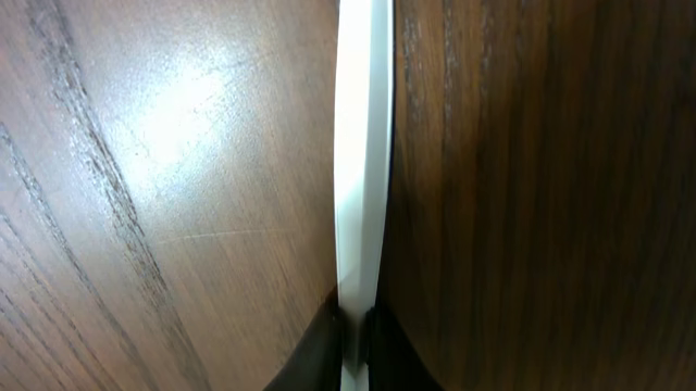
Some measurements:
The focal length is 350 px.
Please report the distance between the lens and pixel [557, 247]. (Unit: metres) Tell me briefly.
Maybe 0.09 m.
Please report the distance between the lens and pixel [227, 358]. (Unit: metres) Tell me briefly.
Maybe 0.10 m.
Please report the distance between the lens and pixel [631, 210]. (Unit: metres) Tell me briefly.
Maybe 0.08 m.
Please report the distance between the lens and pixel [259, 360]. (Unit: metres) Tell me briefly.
Maybe 0.10 m.
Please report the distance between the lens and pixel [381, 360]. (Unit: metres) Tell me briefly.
Maybe 0.06 m.
